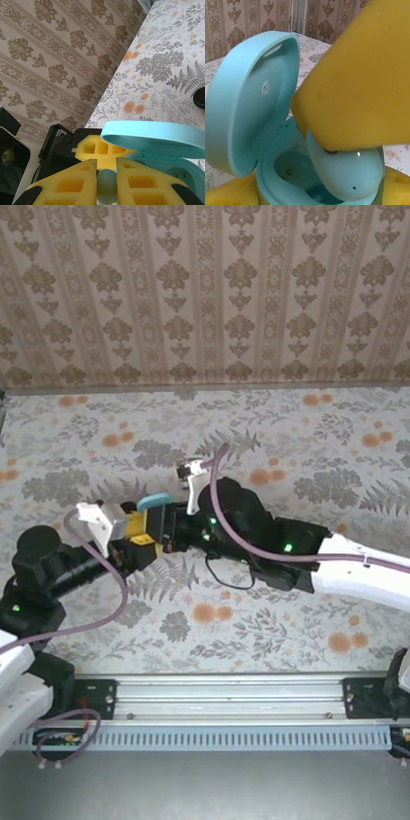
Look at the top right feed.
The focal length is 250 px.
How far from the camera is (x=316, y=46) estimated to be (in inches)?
32.19

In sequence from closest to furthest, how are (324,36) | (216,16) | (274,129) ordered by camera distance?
(274,129) < (216,16) < (324,36)

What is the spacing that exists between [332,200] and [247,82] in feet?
0.138

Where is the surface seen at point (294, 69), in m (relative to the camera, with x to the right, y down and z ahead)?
(-0.005, -0.014, 0.106)

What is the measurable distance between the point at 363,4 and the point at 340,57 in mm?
820

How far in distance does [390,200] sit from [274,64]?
60 mm

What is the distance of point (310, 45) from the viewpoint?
0.823m

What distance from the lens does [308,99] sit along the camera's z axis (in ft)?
0.166

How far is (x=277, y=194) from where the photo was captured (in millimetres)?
66

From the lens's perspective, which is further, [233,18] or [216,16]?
[233,18]

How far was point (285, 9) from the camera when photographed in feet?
2.932

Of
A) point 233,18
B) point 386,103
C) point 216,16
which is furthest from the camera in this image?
point 233,18

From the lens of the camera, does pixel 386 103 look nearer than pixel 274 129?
Yes

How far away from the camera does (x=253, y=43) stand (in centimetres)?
6.7

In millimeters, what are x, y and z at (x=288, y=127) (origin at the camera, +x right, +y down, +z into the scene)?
(-7, 9, 93)

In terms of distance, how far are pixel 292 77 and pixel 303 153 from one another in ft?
0.145

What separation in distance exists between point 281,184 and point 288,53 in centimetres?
5.1

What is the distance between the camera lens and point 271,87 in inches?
3.80

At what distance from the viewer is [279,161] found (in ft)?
0.246

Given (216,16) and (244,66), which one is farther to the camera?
(216,16)

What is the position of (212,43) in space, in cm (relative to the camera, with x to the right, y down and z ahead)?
(-26.8, -16.6, 70.1)

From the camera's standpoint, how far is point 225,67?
59 millimetres

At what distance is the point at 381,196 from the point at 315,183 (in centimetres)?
1.9
